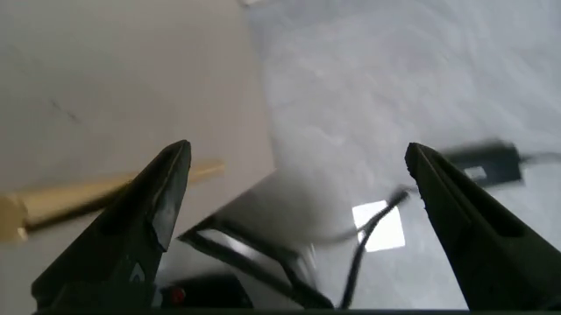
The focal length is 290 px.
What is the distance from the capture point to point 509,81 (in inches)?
26.24

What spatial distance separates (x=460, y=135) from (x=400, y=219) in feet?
0.83

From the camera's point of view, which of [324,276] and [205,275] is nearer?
[205,275]

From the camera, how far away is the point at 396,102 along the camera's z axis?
0.71m

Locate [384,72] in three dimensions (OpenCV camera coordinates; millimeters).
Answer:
(263, -212, 713)

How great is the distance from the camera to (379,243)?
29.04 inches

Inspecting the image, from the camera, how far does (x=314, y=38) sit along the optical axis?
2.380 feet

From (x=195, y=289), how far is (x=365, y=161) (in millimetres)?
489

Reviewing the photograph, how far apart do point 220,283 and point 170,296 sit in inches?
4.35

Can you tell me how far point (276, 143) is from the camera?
2.503 ft

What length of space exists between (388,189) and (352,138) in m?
0.16

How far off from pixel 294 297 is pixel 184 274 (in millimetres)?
222

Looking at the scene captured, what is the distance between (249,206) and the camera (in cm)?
78.2

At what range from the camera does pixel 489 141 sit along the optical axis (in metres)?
0.68

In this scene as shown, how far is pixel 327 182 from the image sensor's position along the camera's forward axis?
0.75 meters

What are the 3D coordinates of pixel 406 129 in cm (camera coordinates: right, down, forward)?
(31.7, -6.7, 71.2)

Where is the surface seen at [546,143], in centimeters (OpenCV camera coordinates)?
(62.2, -3.0, 65.9)

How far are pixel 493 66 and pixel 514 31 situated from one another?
0.09 m

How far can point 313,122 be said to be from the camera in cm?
74.5

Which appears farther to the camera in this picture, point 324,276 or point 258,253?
point 324,276
